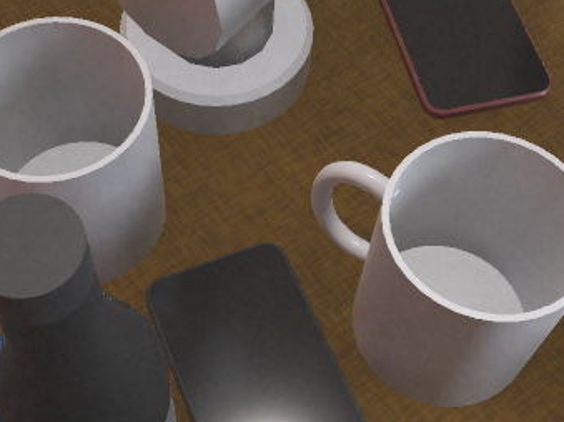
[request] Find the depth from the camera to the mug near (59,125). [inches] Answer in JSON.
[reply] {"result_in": 19.8}
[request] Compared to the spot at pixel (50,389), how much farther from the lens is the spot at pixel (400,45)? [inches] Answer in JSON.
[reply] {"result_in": 11.3}
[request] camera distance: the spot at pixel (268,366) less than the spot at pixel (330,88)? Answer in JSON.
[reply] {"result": true}
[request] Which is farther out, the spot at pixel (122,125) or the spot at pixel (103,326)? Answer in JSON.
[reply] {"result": "spot at pixel (122,125)"}
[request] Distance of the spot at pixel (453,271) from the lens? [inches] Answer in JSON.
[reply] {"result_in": 19.3}
